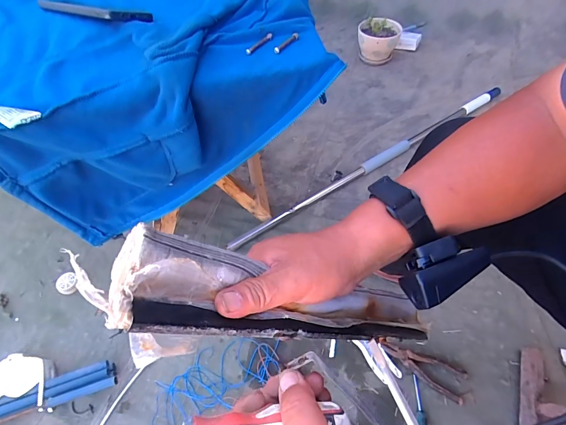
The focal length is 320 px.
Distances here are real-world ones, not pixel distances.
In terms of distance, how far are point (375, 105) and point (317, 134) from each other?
0.265 meters

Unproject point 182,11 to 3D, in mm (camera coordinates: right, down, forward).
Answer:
(-161, -322, 515)

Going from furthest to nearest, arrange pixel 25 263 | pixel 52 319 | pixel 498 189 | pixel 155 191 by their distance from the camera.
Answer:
pixel 25 263 > pixel 52 319 > pixel 155 191 > pixel 498 189

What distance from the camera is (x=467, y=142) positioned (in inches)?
10.81

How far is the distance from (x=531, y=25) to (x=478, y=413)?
4.691 ft

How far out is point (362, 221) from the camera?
26.5cm

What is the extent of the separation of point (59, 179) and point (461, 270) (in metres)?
0.520

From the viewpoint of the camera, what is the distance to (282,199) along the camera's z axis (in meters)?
0.927

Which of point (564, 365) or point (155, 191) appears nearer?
point (155, 191)

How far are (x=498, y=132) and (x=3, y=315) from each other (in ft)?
3.233

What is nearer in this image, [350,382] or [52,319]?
[350,382]

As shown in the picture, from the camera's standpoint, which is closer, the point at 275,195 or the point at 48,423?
the point at 48,423

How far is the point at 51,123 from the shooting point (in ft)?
1.280

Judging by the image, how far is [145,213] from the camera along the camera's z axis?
1.834 ft

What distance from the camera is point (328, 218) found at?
0.870 m

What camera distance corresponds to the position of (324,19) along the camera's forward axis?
144.3cm

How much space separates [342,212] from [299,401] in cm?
70.4

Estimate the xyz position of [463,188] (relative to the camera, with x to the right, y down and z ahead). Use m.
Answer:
(0.147, -0.020, 0.261)

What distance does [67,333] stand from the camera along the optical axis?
0.700 m

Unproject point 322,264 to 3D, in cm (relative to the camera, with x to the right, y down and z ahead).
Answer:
(2.9, 3.8, 23.4)

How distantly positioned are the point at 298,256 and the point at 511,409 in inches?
25.41

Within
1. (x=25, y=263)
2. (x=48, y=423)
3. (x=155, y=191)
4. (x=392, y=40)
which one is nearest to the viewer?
(x=155, y=191)

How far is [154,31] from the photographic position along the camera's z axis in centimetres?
41.4
